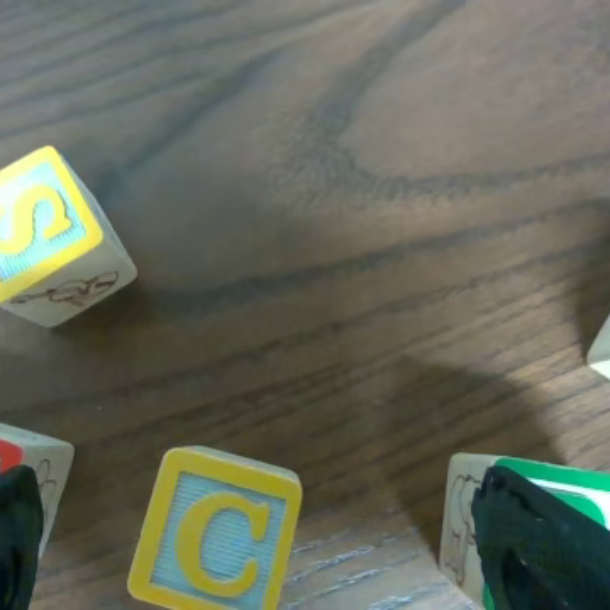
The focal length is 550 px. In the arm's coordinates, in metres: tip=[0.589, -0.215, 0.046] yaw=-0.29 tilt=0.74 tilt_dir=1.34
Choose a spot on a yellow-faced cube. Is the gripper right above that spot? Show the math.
Yellow-faced cube: at (217, 536)
Spot straight below the gripper: (252, 496)
Gap right in the image ≈ -0.007 m
Gap up in the image ≈ -0.007 m
Image right, in the arm's axes = (cos(yaw), sin(yaw)) = (cos(-0.29), sin(-0.29)) = (0.958, -0.286)
Image up, in the arm's axes = (-sin(yaw), cos(yaw)) = (0.286, 0.958)
Move = gap right * image right + gap up * image up = -0.007 * (0.958, -0.286) + (-0.007) * (0.286, 0.958) = (-0.009, -0.005) m
Goal = tip + move = (0.589, -0.215) + (-0.009, -0.005) = (0.580, -0.220) m
Length of the move = sqrt((-0.009)^2 + (-0.005)^2) = 0.010 m
Lined up (within 0.02 m)? 0.010 < 0.02, so yes
